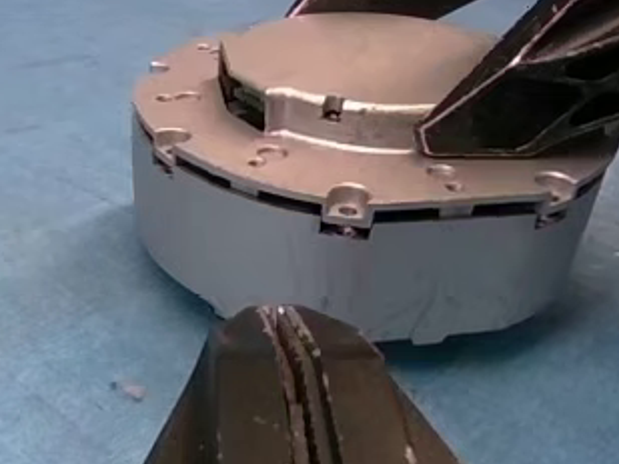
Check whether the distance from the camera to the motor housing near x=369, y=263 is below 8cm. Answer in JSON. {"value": false}
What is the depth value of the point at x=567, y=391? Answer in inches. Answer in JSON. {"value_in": 5.6}
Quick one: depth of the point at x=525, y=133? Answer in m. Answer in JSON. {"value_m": 0.134}
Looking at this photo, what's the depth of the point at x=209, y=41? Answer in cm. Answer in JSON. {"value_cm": 17.3}
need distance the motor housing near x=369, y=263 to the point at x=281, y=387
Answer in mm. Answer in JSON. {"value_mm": 56}
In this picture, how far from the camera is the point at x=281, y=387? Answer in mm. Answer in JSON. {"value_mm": 75}
